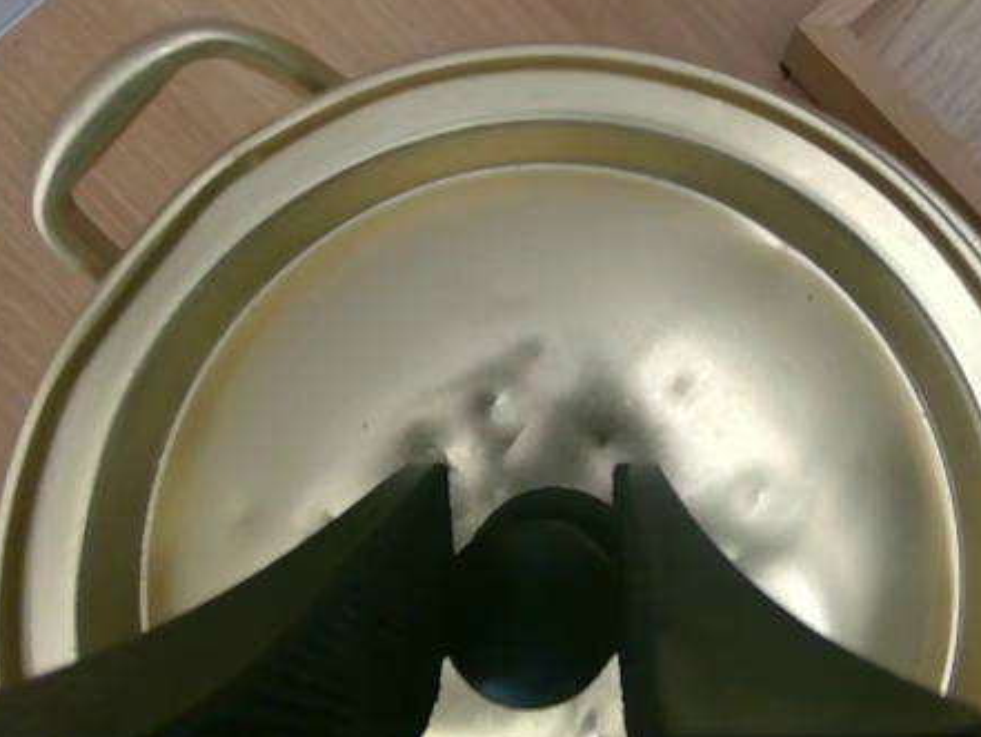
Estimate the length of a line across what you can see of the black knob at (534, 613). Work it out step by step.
Real size ≈ 2.8 cm
Opposite edges: (534, 490), (534, 709)
Apparent size = 709 - 490 = 219 px
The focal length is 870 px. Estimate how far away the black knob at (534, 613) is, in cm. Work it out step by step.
Distance from the camera = focal length × real size / apparent size = 870 × 2.8 / 219 = 11.1 cm
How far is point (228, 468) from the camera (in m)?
0.144
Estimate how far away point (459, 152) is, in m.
0.144
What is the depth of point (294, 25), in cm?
22.8
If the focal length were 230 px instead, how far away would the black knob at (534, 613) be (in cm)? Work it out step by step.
Distance from the camera = focal length × real size / apparent size = 230 × 2.8 / 219 = 2.9 cm
